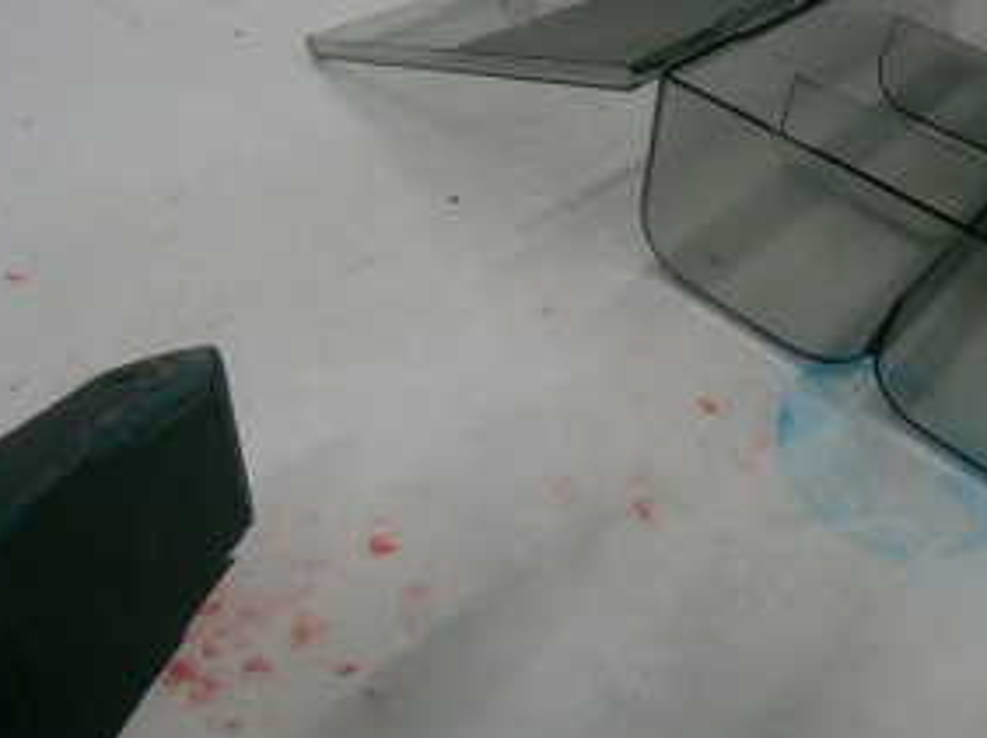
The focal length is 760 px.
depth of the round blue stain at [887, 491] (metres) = 0.146
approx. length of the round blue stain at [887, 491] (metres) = 0.046
